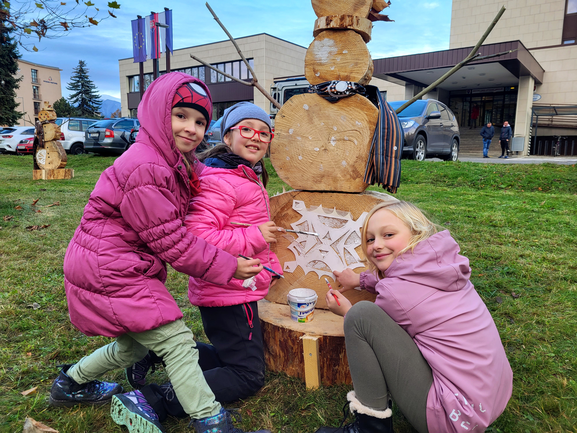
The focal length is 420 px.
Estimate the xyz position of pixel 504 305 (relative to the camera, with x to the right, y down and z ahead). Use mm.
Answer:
(1550, 634, 2984)

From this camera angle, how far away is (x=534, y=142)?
65.4 ft

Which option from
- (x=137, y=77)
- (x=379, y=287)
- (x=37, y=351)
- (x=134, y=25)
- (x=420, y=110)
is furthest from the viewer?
(x=137, y=77)

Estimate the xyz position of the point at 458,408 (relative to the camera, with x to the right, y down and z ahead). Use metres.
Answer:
(0.59, 0.66, 1.44)

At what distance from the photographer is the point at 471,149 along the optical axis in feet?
68.3

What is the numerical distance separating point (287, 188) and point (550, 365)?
5.44m

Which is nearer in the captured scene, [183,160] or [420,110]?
[183,160]

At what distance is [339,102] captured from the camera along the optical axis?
231 centimetres

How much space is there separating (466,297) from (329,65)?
4.68 feet

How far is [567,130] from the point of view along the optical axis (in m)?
19.9

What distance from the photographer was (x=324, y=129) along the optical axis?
92.4 inches

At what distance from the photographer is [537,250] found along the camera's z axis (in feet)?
13.1

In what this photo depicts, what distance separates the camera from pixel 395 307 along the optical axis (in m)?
1.59

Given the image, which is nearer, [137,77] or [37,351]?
[37,351]

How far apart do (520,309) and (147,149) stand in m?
2.66

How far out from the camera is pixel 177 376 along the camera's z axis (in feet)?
5.55

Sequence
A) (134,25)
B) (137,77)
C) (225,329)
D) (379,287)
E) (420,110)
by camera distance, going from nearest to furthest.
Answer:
(379,287) → (225,329) → (420,110) → (134,25) → (137,77)

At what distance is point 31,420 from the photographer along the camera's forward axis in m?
1.72

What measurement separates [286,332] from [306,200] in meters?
0.76

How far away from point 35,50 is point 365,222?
4286 millimetres

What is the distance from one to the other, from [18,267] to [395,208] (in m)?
3.51

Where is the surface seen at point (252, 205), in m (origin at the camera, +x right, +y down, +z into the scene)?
(-0.18, -0.05, 2.11)

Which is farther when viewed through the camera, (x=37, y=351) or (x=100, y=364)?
(x=37, y=351)
